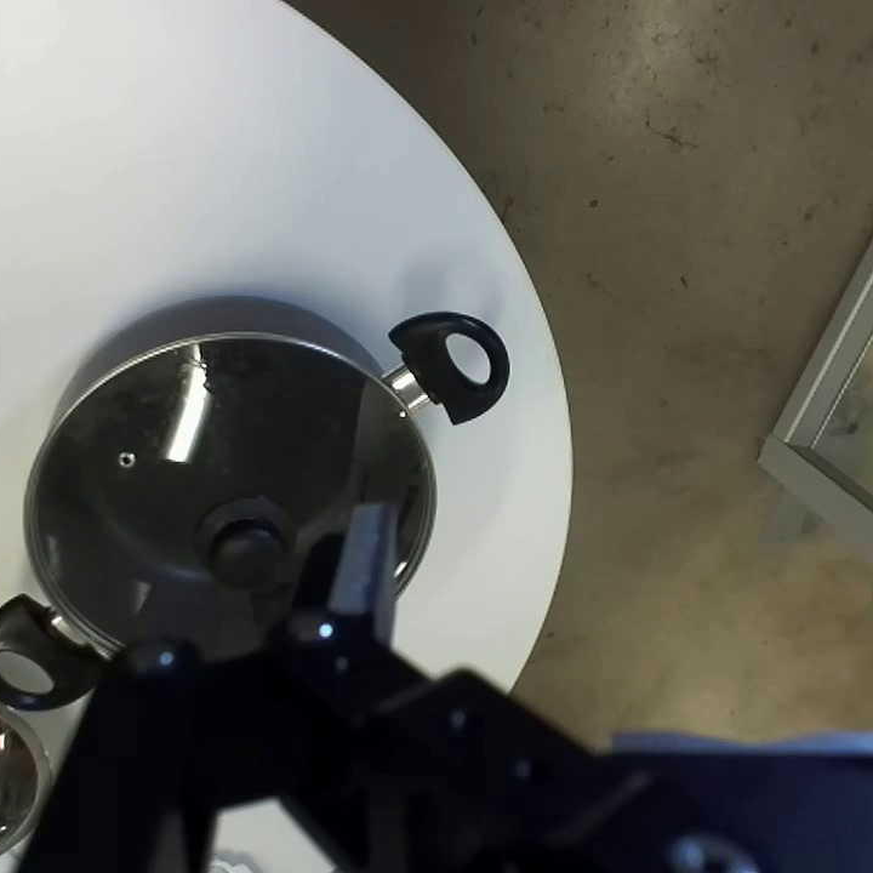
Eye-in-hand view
1. How much is the width of the pot handle seen at (421, 335)?
About 5.7 cm.
2. Tell me the distance between the camera and the lid seen at (210, 462).
About 52.3 cm.
3. What distance is the pot handle seen at (421, 335) from the camera at?
About 53.4 cm.
4. dist the lid seen at (210, 462) to the pot handle seen at (421, 335)?
About 14.5 cm.
